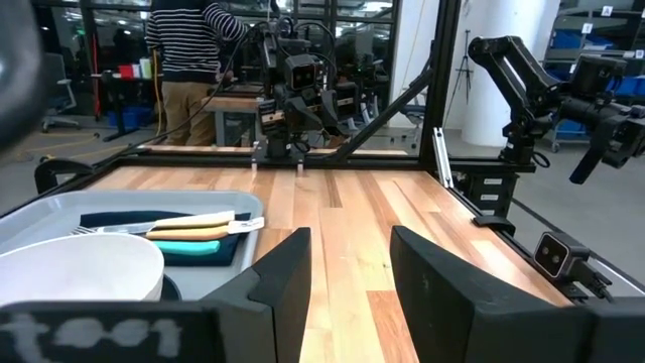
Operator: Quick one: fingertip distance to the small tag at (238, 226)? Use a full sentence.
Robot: The Euclidean distance from the gripper fingertips to the small tag at (238, 226) is 36.7cm.
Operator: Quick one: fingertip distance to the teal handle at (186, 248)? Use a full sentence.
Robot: The Euclidean distance from the gripper fingertips to the teal handle at (186, 248) is 34.4cm.
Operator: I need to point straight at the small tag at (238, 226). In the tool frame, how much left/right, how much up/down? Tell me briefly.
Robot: Move the gripper 13.0cm left and 15.2cm down.
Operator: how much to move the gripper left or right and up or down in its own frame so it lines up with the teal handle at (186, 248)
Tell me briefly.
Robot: It's 18.0cm left and 15.4cm down.
